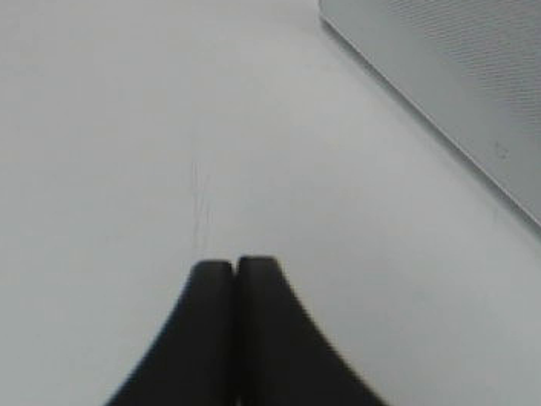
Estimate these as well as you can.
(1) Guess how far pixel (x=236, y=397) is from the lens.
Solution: 0.104 meters
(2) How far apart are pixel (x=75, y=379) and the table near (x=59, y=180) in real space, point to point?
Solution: 0.129 meters
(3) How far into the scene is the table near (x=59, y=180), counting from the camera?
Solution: 0.450 meters
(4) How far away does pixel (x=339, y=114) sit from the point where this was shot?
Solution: 0.479 meters
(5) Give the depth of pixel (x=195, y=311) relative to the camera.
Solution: 0.101 meters
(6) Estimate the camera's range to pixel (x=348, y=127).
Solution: 0.471 meters
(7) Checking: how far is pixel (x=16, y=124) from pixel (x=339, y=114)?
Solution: 0.208 meters
